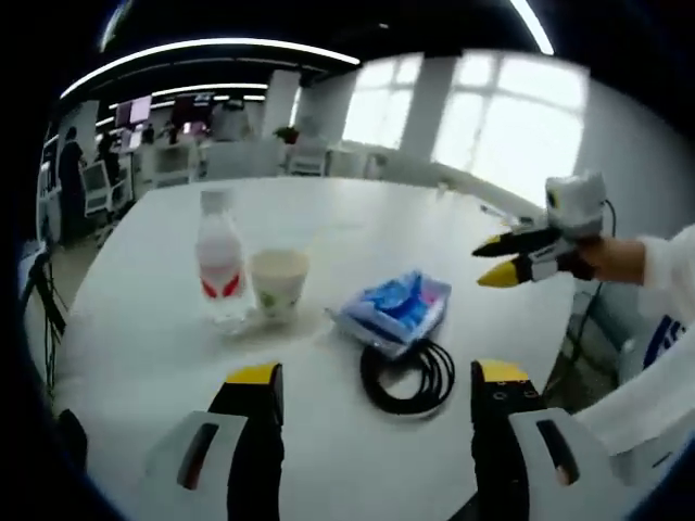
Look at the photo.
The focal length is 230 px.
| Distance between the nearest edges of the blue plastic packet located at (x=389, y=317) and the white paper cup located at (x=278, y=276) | 3.6 cm |
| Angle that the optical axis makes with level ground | 30 degrees |
